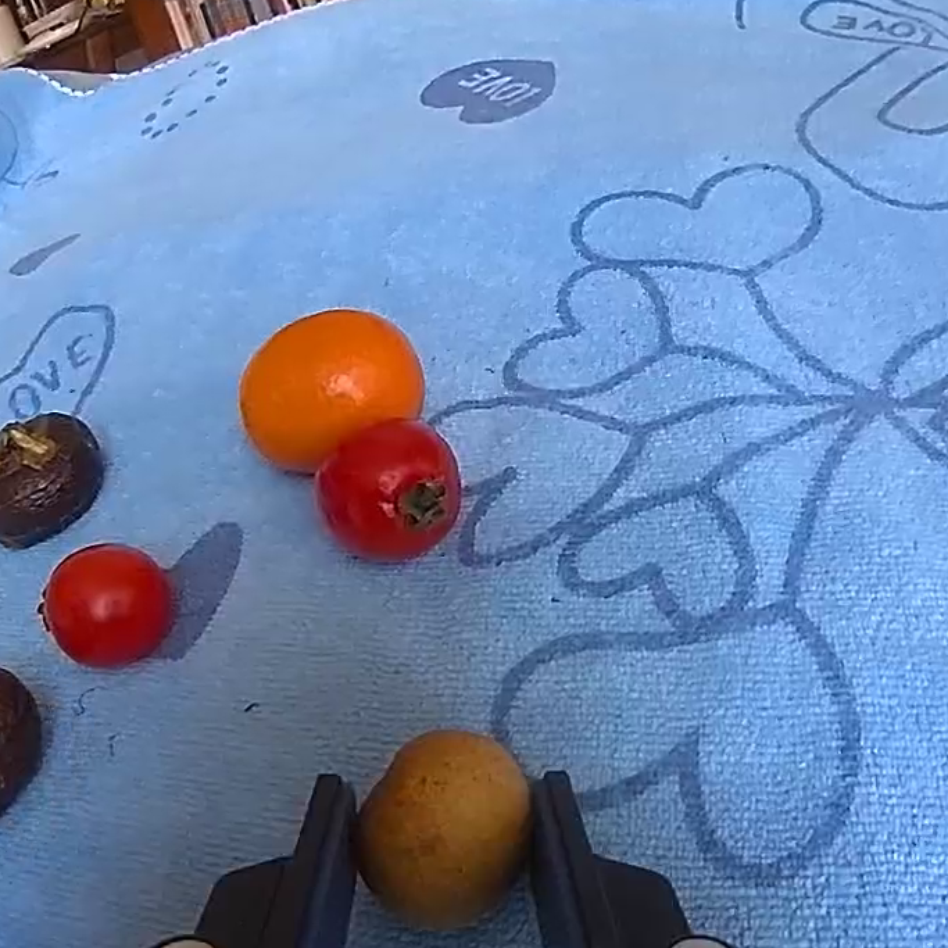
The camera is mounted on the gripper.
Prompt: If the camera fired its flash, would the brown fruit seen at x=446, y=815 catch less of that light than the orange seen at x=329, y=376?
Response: no

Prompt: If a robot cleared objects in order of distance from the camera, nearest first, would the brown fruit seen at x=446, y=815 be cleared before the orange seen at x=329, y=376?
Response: yes

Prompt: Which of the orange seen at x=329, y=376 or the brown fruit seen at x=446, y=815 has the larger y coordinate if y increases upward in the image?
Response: the orange

